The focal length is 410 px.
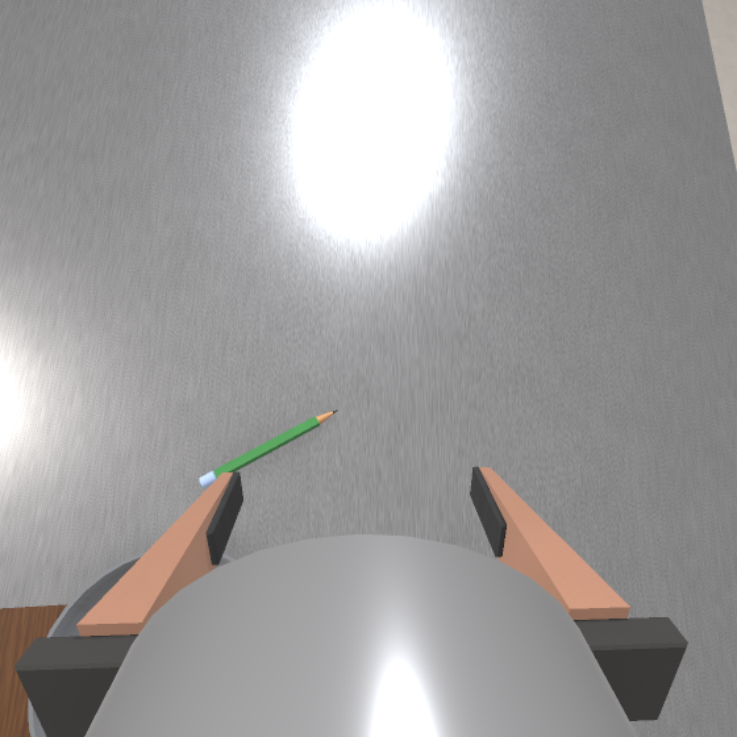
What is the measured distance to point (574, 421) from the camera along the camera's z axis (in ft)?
1.546

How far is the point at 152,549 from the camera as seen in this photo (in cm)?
9.7

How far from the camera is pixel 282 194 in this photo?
0.466 m

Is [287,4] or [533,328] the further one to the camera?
[287,4]

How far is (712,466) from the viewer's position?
0.493m

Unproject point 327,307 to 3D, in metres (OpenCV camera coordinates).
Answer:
(-0.045, -0.067, 0.446)

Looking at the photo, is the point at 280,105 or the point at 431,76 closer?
the point at 280,105

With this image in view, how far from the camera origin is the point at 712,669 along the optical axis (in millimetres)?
437

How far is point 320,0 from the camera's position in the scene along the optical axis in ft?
1.763

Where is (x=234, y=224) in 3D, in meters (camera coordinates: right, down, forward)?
(-0.147, -0.158, 0.447)

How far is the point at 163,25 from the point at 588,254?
593 mm

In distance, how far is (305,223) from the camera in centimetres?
46.3

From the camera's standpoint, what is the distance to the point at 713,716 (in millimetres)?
426

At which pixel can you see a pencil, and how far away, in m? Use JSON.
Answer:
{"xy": [265, 449], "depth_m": 0.392}

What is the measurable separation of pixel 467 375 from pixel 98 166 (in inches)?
18.07

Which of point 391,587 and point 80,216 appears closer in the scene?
point 391,587

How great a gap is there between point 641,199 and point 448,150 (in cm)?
28.4

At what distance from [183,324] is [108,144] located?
221mm
